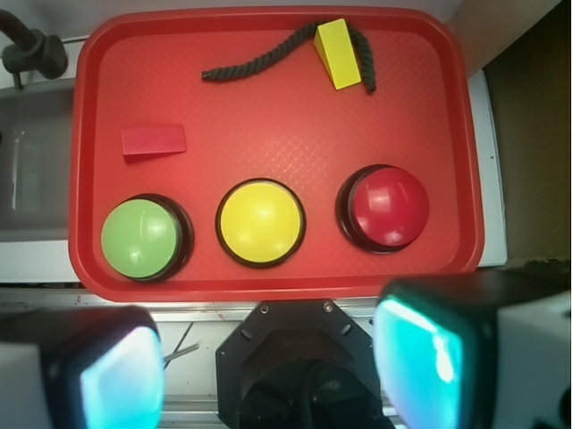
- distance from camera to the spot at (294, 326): 0.27 m
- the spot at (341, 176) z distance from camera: 0.30 m
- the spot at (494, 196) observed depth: 0.31 m
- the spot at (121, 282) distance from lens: 0.29 m
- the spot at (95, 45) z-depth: 0.30 m
